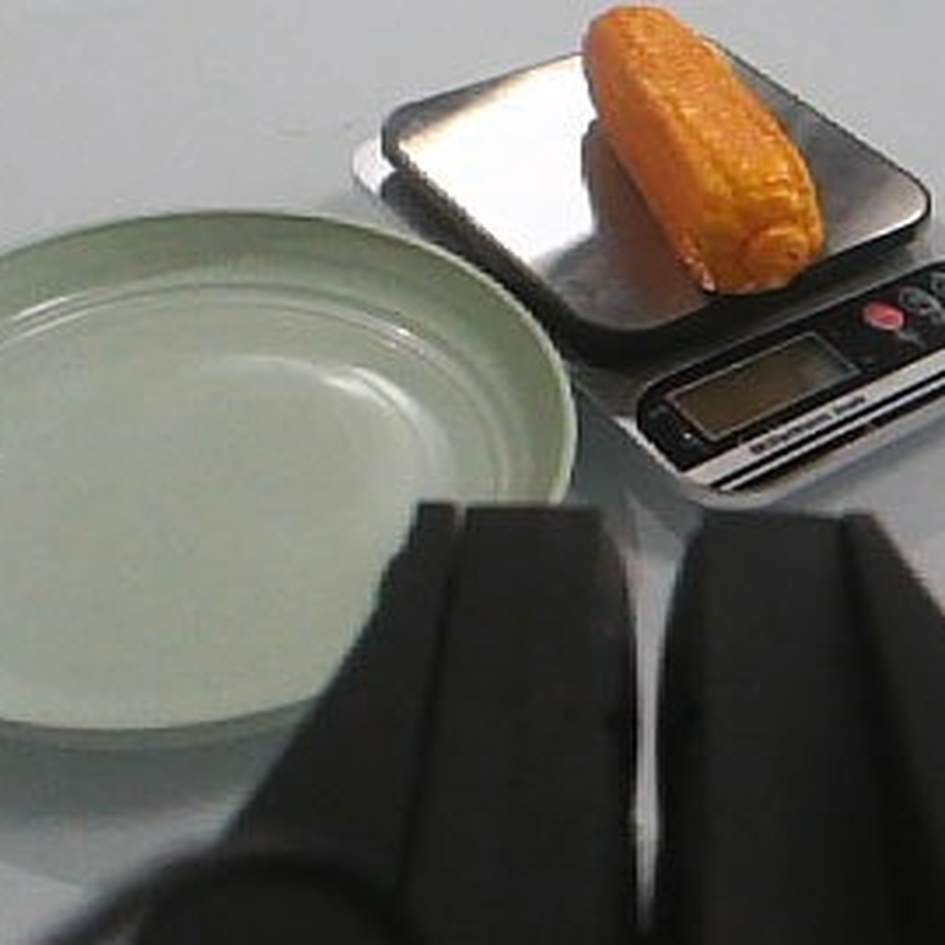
Looking at this image, is the corn narrow enough for a gripper whose fingers open to 3in?
a) Yes
b) No
Answer: a
Left or right: in which direction does the scale @ (x=743, y=393) need to move to be horizontally centred, with the camera kept still?
a) left
b) right
Answer: a
To put the scale @ (x=743, y=393) at the corn, which way in the frame must it move? Choose up or down.
a) up
b) down
Answer: a
